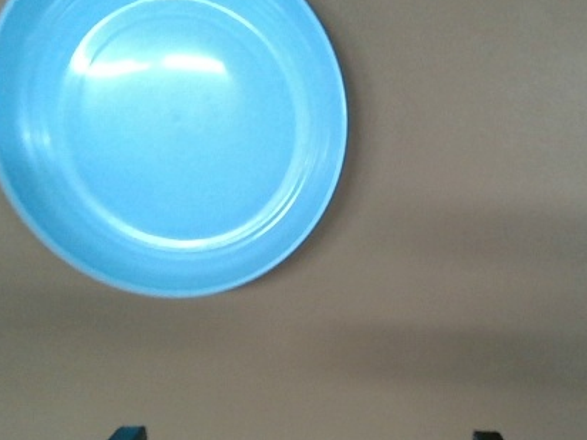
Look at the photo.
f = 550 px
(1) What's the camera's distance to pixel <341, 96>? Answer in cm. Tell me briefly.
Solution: Looks like 30.6 centimeters.
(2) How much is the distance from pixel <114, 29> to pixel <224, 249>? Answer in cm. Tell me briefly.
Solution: 13.8 centimeters
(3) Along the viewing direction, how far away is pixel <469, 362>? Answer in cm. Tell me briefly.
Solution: 34.5 centimeters from the camera.
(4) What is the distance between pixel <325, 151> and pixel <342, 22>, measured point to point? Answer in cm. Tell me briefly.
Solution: ~7.4 centimeters
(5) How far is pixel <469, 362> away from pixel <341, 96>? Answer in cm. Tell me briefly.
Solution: About 18.7 centimeters.
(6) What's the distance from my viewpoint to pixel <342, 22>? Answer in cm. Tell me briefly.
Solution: I'd say 31.6 centimeters.
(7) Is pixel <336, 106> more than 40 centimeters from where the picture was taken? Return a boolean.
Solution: false
